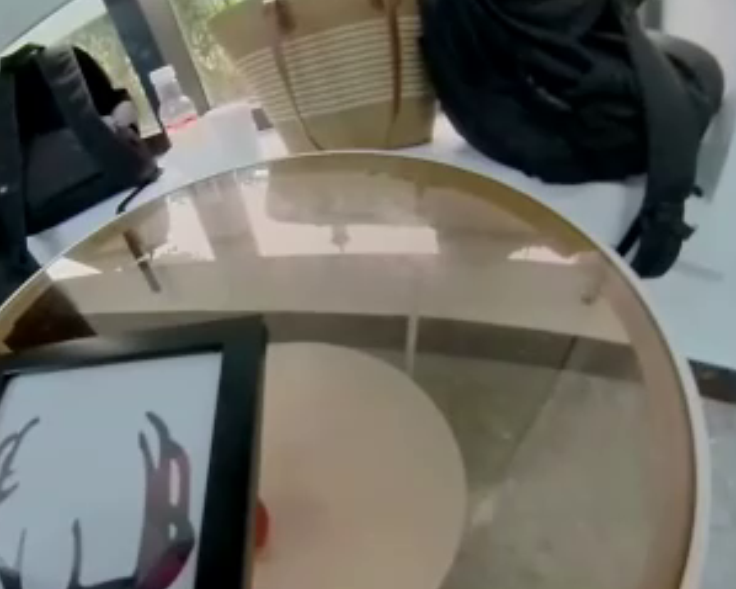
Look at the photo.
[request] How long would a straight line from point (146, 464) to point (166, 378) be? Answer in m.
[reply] ~0.034 metres
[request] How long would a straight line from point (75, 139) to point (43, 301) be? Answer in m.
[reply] ~0.464 metres
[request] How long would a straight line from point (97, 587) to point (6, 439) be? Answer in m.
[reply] ~0.079 metres
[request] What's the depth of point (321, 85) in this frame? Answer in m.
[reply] ~0.547 metres
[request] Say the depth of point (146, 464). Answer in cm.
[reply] ~10.1 centimetres
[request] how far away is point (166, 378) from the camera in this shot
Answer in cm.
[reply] ~12.2 centimetres
